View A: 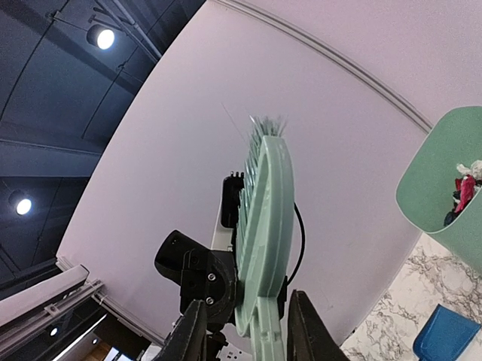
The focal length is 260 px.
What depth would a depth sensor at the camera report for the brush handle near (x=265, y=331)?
About 0.09 m.
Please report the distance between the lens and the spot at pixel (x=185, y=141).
Looks like 0.71 m.
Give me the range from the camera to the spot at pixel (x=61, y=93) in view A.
About 2.23 m from the camera.
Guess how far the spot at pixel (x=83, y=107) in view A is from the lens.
It's 2.63 m away.
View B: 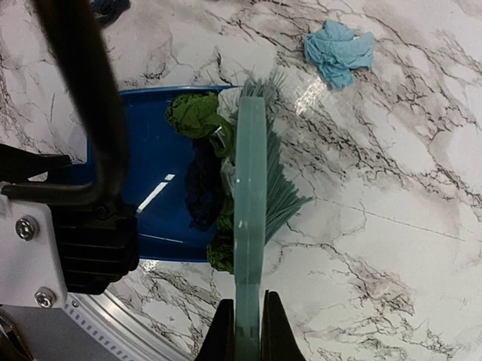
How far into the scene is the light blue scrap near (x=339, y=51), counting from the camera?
About 0.13 m from the camera.
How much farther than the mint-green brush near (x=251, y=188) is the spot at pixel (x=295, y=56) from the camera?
Just about 0.08 m.
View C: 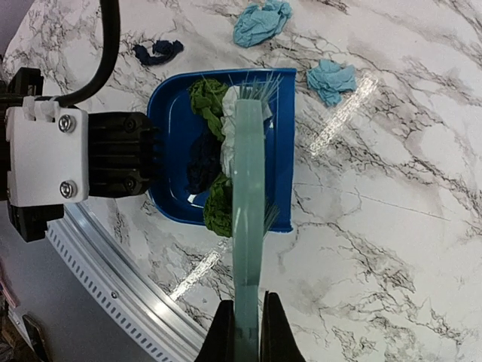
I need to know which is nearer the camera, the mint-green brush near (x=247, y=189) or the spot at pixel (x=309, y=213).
The mint-green brush near (x=247, y=189) is closest.
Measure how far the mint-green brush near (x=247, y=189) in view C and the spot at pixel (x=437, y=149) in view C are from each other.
About 0.24 m, straight-line.
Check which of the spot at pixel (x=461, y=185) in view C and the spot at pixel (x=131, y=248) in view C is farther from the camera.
The spot at pixel (x=131, y=248) in view C.
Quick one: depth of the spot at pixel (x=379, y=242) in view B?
Estimated at 0.18 m.
